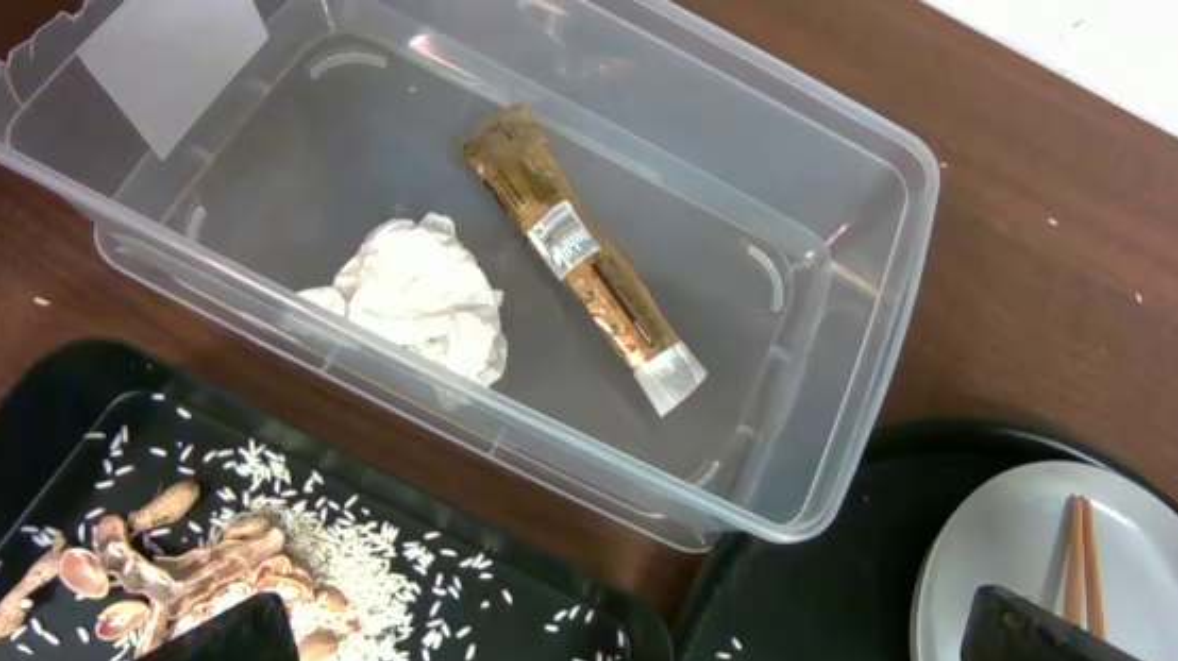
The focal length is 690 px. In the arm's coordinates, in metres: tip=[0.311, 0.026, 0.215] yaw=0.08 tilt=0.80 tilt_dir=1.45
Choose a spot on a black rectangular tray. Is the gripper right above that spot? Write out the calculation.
Black rectangular tray: pixel (26, 466)
Spot straight below the gripper: (529, 616)
Error right in the picture ≈ -0.203 m
Error up in the picture ≈ 0.055 m
Picture right, in the arm's axes = (cos(yaw), sin(yaw)) = (cos(0.08), sin(0.08)) = (0.997, 0.080)
Picture up, in the arm's axes = (-sin(yaw), cos(yaw)) = (-0.080, 0.997)
Move = error right · picture right + error up · picture up = -0.203 · (0.997, 0.080) + 0.055 · (-0.080, 0.997) = (-0.207, 0.039) m
New position = tip + move = (0.311, 0.026) + (-0.207, 0.039) = (0.104, 0.065) m
Distance to move = √((-0.207)² + 0.039²) = 0.211 m
Lined up (within 0.02 m)? 0.211 ≥ 0.02, so no
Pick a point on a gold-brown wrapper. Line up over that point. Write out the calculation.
Gold-brown wrapper: pixel (509, 156)
Spot straight below the gripper: (529, 616)
Error right in the picture ≈ -0.023 m
Error up in the picture ≈ 0.215 m
Picture right, in the arm's axes = (cos(yaw), sin(yaw)) = (cos(0.08), sin(0.08)) = (0.997, 0.080)
Picture up, in the arm's axes = (-sin(yaw), cos(yaw)) = (-0.080, 0.997)
Move = error right · picture right + error up · picture up = -0.023 · (0.997, 0.080) + 0.215 · (-0.080, 0.997) = (-0.040, 0.213) m
New position = tip + move = (0.311, 0.026) + (-0.040, 0.213) = (0.271, 0.239) m
Distance to move = √((-0.040)² + 0.213²) = 0.217 m
Already lined up (within 0.02 m)? 0.217 ≥ 0.02, so no
